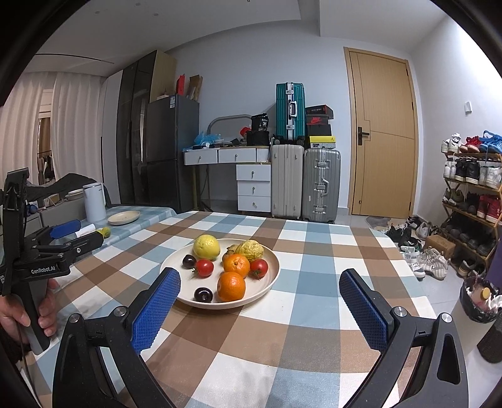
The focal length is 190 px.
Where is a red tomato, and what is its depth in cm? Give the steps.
Pixel: (259, 265)
Opposite edges: (258, 278), (259, 258)
Span in the image = sqrt((259 - 258)**2 + (278 - 258)**2) = 20 px
Actual span ~ 3.3 cm
Depth = focal length * actual span / span in the image = 190 * 3.3 / 20 = 31.4 cm
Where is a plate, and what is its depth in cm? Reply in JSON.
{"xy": [124, 217], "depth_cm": 86.6}
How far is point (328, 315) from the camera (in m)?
0.22
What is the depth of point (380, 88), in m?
1.68
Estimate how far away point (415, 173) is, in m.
1.88
